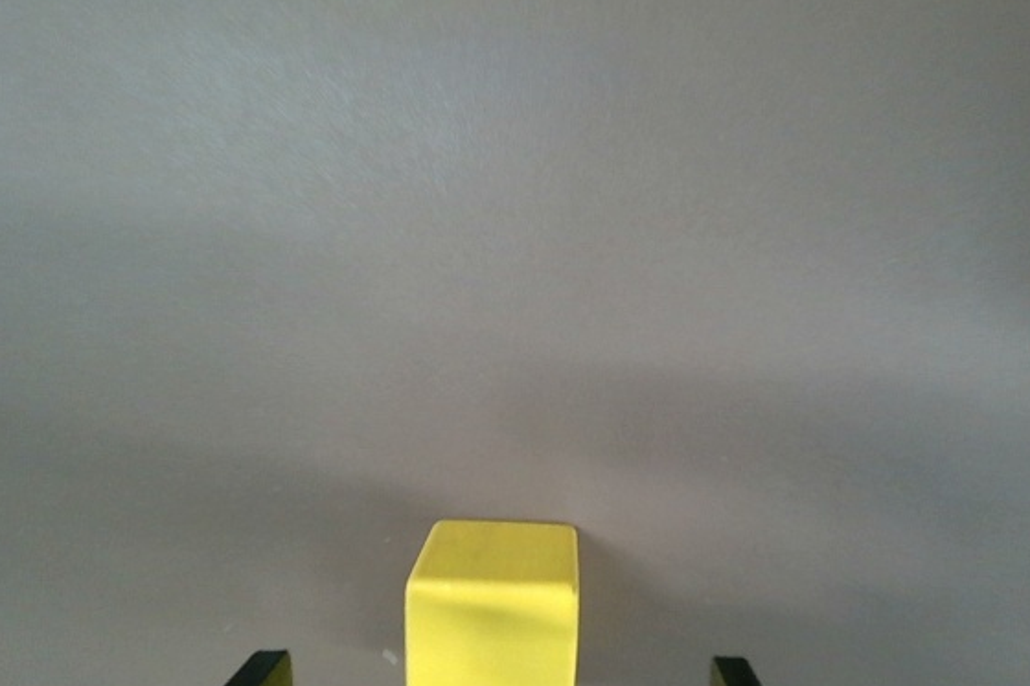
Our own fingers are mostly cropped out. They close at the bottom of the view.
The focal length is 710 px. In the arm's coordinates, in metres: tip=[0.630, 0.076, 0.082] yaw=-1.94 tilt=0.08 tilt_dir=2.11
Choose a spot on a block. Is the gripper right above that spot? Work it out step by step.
Block: at (490, 585)
Going straight down, the gripper lands at: (523, 595)
Offset right in the picture: about -0.010 m
Offset up in the picture: about 0.003 m
Picture right, in the arm's axes = (cos(yaw), sin(yaw)) = (cos(-1.94), sin(-1.94)) = (-0.361, -0.933)
Picture up, in the arm's axes = (-sin(yaw), cos(yaw)) = (0.933, -0.361)
Move = offset right * picture right + offset up * picture up = -0.010 * (-0.361, -0.933) + 0.003 * (0.933, -0.361) = (0.006, 0.008) m
New position = tip + move = (0.630, 0.076) + (0.006, 0.008) = (0.636, 0.084) m
Distance to move = sqrt(0.006^2 + 0.008^2) = 0.010 m
Lined up (within 0.02 m)? 0.010 < 0.02, so yes
